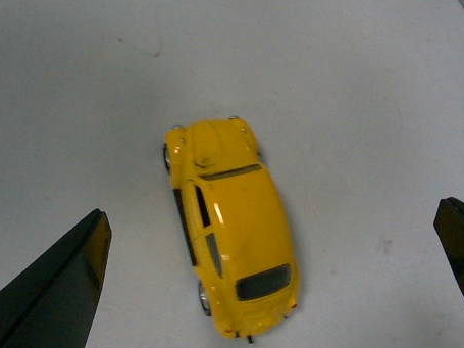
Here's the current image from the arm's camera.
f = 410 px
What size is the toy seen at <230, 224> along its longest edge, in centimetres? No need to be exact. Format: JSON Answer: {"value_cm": 10}
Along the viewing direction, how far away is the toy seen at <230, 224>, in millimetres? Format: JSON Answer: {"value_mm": 174}
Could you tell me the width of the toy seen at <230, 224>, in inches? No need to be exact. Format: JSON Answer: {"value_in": 2}
